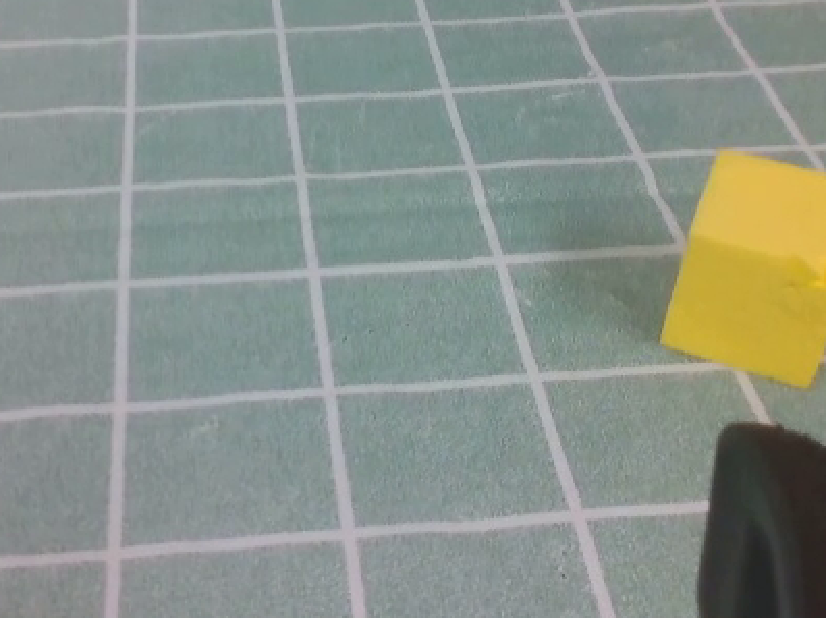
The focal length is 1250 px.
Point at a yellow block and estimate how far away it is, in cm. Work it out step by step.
Pixel: (766, 268)
Edges: (738, 370), (795, 167)
Size in the image = sqrt((795 - 738)**2 + (370 - 167)**2) = 211 px
Actual size ~ 4.9 cm
Depth = focal length * actual size / size in the image = 1250 * 4.9 / 211 = 29.0 cm
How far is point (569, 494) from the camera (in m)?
0.270
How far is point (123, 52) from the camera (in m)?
0.404
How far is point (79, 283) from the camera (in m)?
0.323
